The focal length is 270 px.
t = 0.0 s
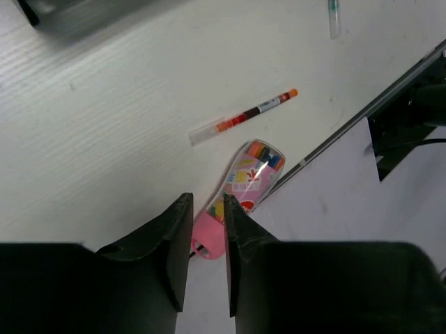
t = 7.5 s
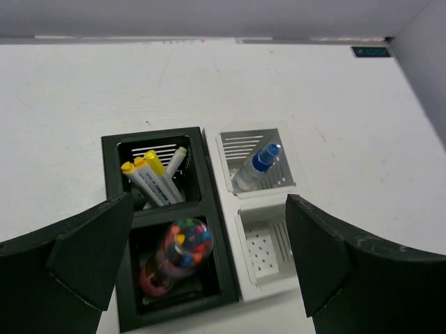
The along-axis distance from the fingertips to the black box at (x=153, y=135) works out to 13.5 cm.
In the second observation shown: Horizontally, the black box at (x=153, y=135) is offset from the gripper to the left.
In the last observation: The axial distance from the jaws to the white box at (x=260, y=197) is 8.3 cm.
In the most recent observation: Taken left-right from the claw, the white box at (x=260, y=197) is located 5.1 cm to the right.
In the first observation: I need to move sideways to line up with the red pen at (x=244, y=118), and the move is 3.3 cm to the right.
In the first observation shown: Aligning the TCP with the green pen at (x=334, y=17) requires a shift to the right.
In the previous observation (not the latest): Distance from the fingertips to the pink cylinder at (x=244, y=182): 12.7 cm.
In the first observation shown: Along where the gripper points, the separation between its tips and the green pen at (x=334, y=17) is 27.4 cm.
